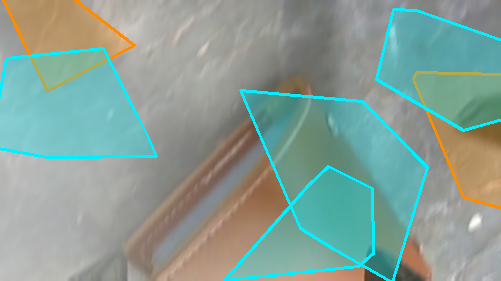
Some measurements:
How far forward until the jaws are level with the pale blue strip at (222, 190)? Approx. 1.6 cm.
